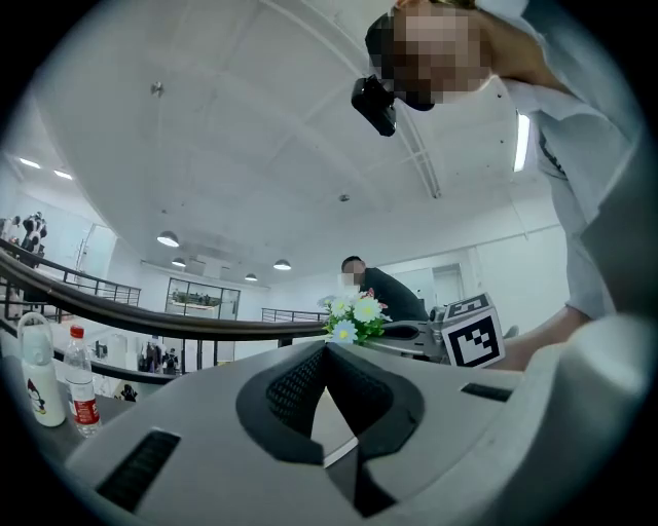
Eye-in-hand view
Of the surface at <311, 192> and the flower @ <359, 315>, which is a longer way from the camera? The surface at <311, 192>
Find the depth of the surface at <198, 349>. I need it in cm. 498.5 centimetres
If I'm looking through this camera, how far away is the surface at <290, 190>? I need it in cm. 321.2 centimetres
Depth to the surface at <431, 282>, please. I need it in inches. 165.9 inches
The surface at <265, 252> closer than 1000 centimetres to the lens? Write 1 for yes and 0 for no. 1
